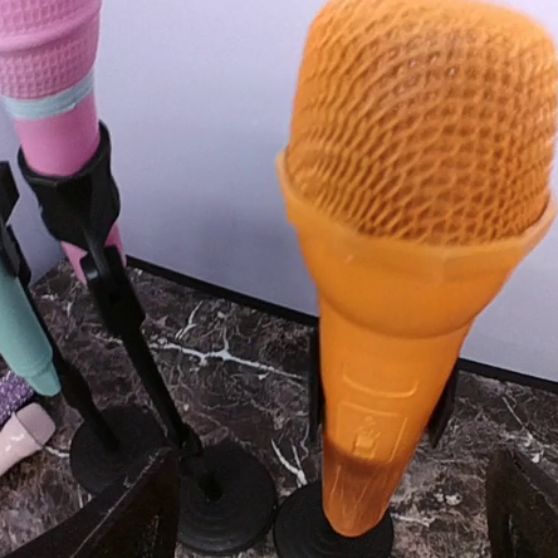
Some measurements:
In the camera's image, would moving the pink microphone seen at (32, 4) straight to the left head it toward the orange microphone seen at (414, 165)?
no
To make 'the pink microphone seen at (32, 4) is ___ the camera than the orange microphone seen at (414, 165)' true, which would you put in the blank, closer to or farther from?
farther from
Which would survive longer if the image were gradually cropped from the right: the pink microphone seen at (32, 4) or the orange microphone seen at (414, 165)?
the pink microphone
If the orange microphone seen at (414, 165) gets picked up only if it is not farther from the camera than the pink microphone seen at (32, 4), does the orange microphone seen at (414, 165) get picked up?
yes
